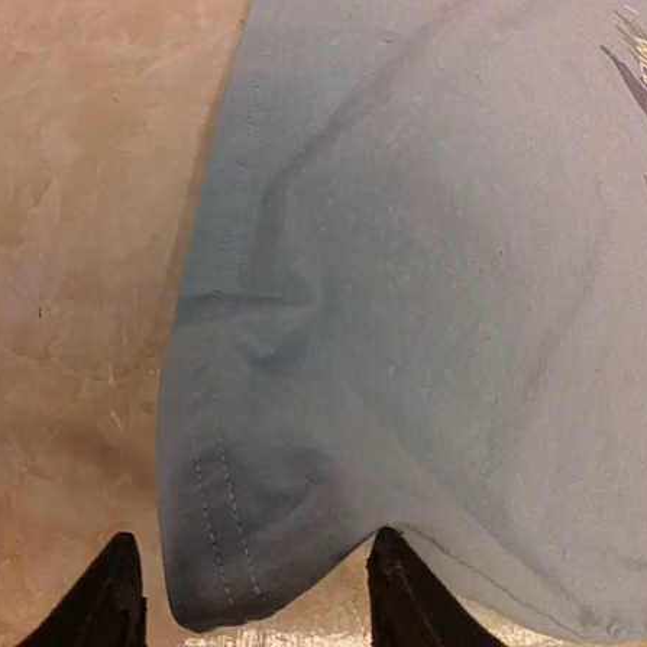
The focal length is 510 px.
the clothing seen at column 442, row 339 L-R distance from jaws = 7 cm to the right
the clothing seen at column 442, row 339 forward separation from the jaw tips along the gripper's axis = 10 cm
